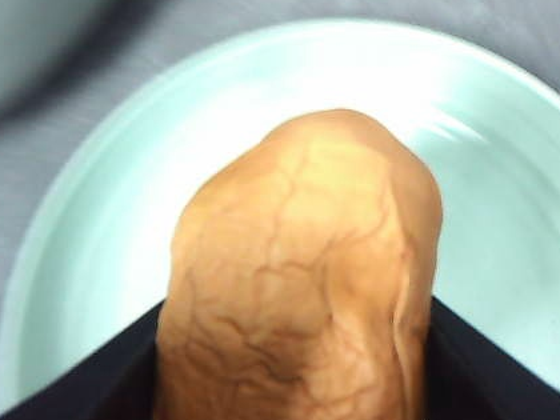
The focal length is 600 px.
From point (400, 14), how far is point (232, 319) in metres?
0.16

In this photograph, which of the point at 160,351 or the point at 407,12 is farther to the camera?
the point at 407,12

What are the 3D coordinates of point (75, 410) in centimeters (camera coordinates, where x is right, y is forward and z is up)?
(-2.7, 8.3, -2.7)

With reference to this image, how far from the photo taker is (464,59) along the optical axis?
7.27 inches

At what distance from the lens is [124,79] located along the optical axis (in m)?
0.24

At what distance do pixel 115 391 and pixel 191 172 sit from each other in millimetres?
134

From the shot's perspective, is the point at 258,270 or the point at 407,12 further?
the point at 407,12

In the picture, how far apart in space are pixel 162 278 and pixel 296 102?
78mm

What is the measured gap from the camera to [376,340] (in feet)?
0.30

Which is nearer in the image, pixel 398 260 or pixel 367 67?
pixel 398 260

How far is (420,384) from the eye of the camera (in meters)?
0.10

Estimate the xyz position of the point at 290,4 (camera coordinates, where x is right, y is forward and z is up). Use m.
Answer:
(0.004, 0.233, 0.081)

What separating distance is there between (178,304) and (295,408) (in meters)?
0.03

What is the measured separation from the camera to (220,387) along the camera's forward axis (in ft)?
0.30

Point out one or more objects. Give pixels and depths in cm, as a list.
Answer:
- green plate (548, 254): 18.3 cm

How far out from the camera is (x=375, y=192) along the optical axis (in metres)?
0.10

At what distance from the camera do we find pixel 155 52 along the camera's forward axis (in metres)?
0.24

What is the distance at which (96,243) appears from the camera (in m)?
0.22
